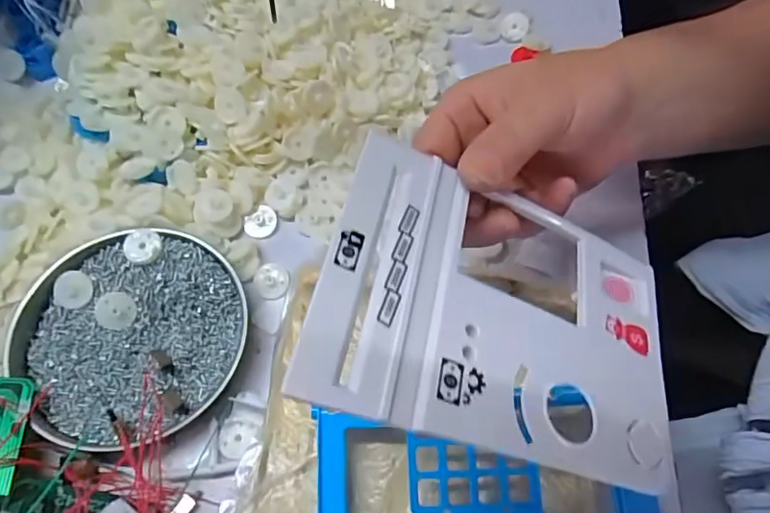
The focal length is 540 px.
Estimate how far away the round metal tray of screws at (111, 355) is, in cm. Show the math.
Edge pixels: (5, 340), (246, 340)
Physical size ≈ 14.5 cm
Apparent size = 246 − 5 = 241 px
Depth = focal length × physical size ÷ apparent size = 540 × 14.5 ÷ 241 = 32.5 cm
